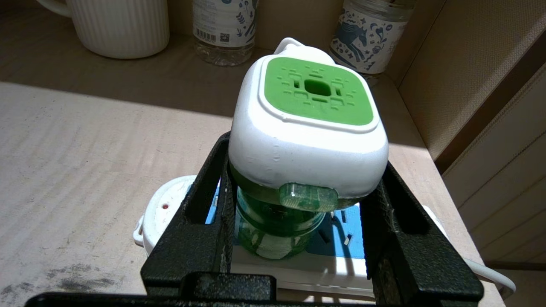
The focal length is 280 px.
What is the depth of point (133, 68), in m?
0.279
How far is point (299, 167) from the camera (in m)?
0.073
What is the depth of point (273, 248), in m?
0.118
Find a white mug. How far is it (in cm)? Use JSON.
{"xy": [122, 26], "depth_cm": 25.6}
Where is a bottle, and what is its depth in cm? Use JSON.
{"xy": [224, 17], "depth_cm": 25.9}
